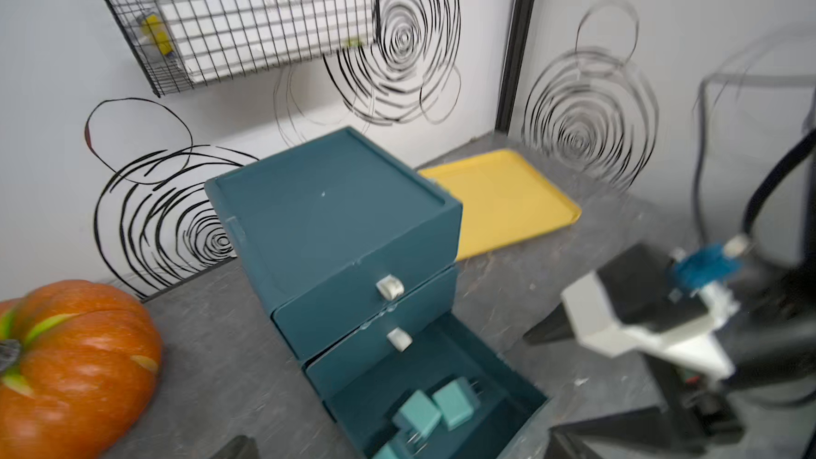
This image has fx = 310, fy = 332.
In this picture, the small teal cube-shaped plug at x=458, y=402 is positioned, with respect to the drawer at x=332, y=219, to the right.
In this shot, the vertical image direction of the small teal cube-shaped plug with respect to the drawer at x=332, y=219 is down.
